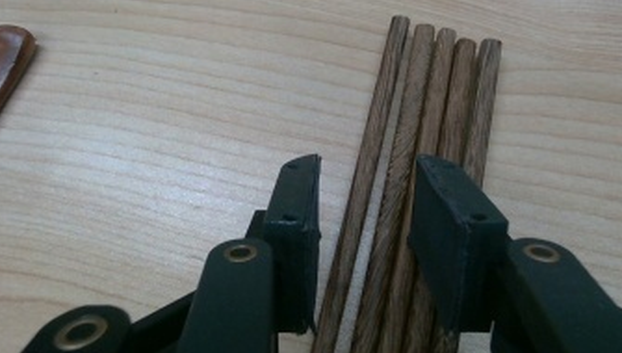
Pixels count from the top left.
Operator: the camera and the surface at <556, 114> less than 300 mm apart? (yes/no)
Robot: Yes.
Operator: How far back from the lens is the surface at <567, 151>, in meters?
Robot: Around 0.126 m.
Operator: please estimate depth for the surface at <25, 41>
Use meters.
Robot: Around 0.144 m.
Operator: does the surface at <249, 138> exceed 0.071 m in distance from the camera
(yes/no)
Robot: Yes.
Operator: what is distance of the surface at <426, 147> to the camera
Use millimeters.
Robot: Around 120 mm.
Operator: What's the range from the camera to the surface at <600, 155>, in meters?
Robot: Around 0.124 m.
